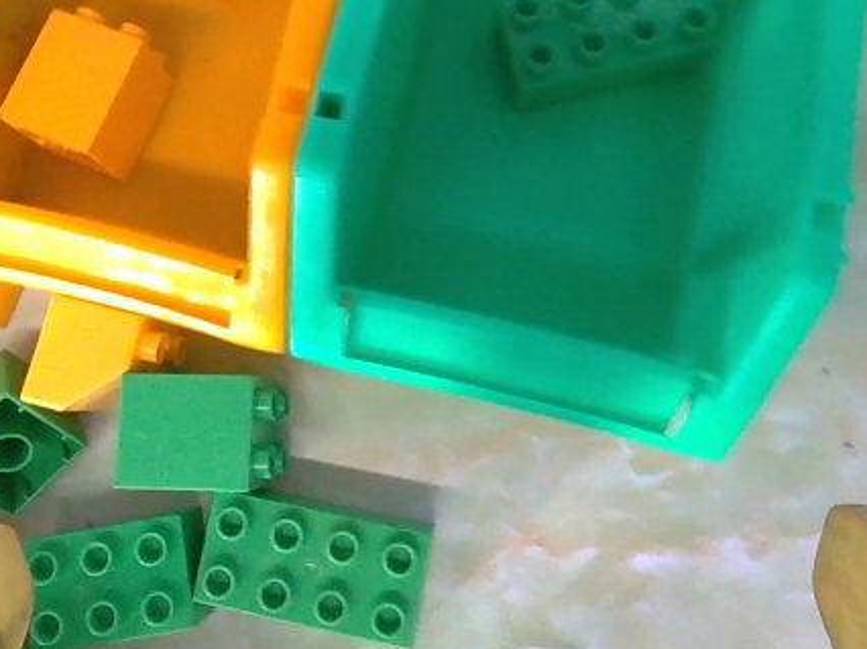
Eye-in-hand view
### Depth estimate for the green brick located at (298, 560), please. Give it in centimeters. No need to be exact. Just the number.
22

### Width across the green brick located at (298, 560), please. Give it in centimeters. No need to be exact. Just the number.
3

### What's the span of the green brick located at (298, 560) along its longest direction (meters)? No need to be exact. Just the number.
0.06

